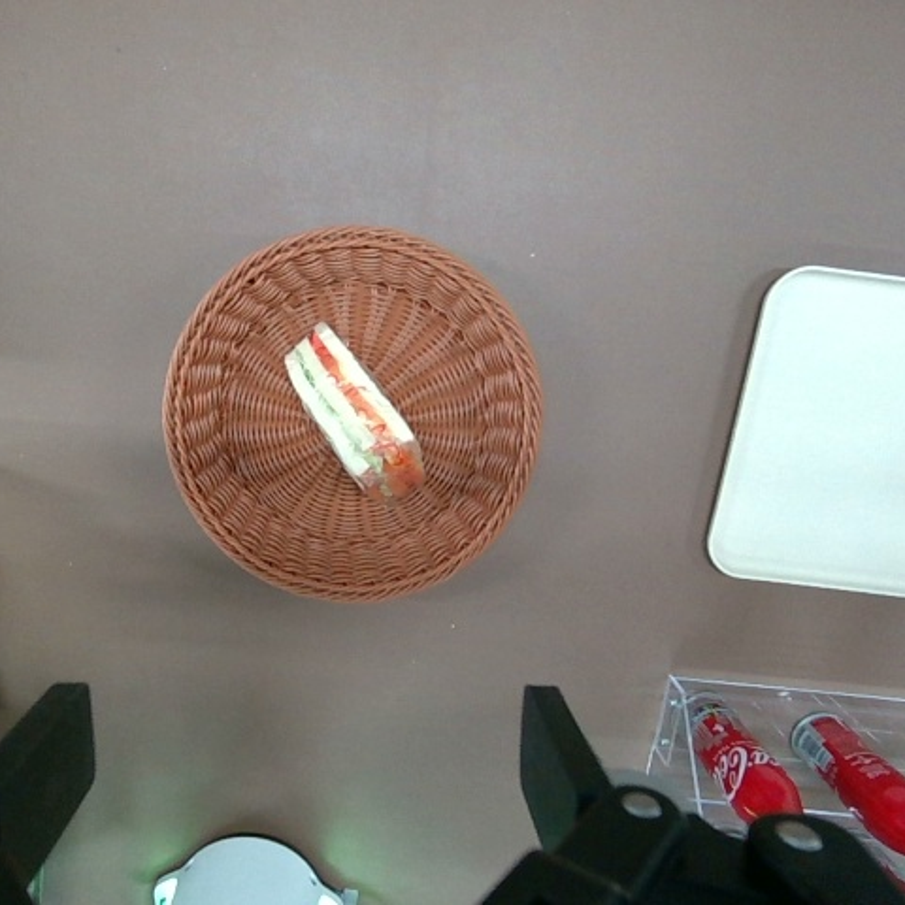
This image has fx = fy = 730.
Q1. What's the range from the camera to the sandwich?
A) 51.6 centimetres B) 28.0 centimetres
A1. A

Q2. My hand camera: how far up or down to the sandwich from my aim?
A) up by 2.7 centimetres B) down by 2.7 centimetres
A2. A

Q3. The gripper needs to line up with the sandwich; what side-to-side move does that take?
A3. right by 0.5 centimetres

